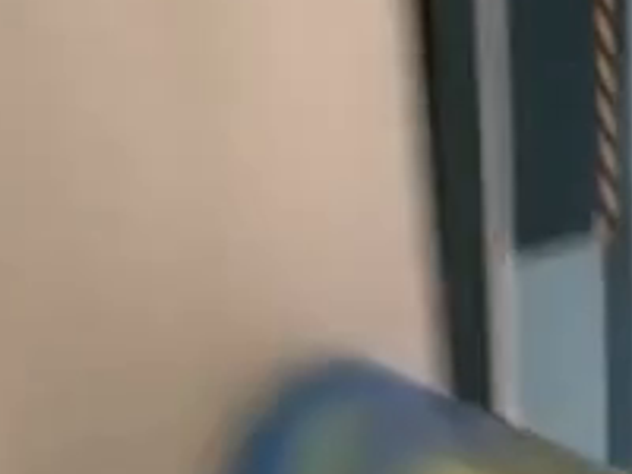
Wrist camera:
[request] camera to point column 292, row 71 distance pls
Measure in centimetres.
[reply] 25.5 centimetres
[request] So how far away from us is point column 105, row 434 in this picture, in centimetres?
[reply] 24.5 centimetres
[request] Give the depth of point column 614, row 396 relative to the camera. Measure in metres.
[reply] 1.631 metres
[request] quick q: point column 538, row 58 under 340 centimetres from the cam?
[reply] Yep
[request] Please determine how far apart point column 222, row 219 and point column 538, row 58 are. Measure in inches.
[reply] 49.2 inches
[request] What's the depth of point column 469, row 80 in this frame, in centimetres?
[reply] 31.3 centimetres
